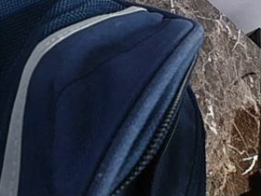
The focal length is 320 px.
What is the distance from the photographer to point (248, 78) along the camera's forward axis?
54.3 cm

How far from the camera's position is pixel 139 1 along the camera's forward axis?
46.0cm

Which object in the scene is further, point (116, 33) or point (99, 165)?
point (116, 33)

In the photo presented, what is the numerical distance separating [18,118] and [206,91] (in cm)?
35.6

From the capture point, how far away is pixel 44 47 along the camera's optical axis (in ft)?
0.468

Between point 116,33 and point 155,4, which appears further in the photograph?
point 155,4

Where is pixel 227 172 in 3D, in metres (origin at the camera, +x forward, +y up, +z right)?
(0.403, -0.099, 0.128)

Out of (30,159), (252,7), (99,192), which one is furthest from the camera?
(252,7)

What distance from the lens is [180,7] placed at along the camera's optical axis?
20.42 inches

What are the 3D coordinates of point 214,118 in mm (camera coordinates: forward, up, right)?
(435, -30, 117)

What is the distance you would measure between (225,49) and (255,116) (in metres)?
0.124

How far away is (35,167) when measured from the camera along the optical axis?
0.114m

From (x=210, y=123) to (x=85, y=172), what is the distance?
14.09 inches

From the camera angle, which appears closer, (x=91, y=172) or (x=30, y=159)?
(x=91, y=172)

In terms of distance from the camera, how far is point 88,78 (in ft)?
0.387

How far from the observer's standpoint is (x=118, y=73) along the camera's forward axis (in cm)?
11.3

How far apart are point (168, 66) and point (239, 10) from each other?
630mm

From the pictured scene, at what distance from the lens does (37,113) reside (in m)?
0.124

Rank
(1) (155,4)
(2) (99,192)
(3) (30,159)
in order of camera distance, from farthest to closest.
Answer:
(1) (155,4)
(3) (30,159)
(2) (99,192)

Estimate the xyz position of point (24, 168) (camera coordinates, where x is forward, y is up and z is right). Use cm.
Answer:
(11.8, -2.8, -4.0)

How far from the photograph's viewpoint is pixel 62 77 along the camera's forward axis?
0.408 feet

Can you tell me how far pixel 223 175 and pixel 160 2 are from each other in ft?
0.900
